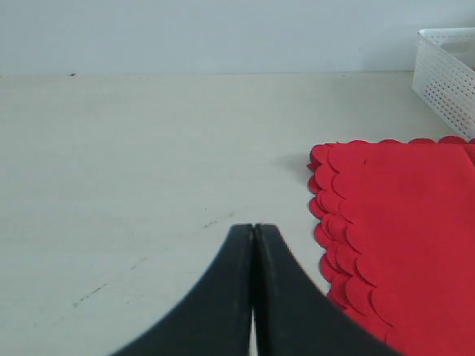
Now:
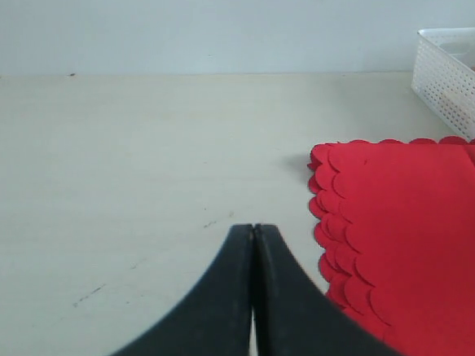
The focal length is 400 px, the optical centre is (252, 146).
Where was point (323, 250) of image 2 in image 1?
[324, 250]
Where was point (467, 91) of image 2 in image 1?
[467, 91]
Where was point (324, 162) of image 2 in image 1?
[324, 162]
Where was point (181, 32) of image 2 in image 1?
[181, 31]
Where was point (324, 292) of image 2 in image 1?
[325, 292]
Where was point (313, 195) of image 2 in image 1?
[313, 195]
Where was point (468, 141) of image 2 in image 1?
[467, 141]
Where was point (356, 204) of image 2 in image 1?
[356, 204]
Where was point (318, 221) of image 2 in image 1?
[318, 221]
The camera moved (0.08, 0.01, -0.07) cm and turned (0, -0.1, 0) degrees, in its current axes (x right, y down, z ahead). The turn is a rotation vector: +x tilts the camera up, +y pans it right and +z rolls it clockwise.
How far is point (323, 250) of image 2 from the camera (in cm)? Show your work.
In image 1: (324, 250)
Lens distortion: small
Corrected for the turn = (324, 250) rotated by (0, 0.1, 0) degrees = (325, 250)
Shift in x = 325 - 323 = 2 px, too small to triangulate
Depth by eye ≈ 36.6 cm
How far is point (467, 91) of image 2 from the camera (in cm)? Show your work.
In image 1: (467, 91)
Lens distortion: small
Corrected for the turn = (467, 91) rotated by (0, 0.1, 0) degrees = (468, 91)
Shift in x = 468 - 467 = 1 px, too small to triangulate
Depth by eye ≈ 50.4 cm
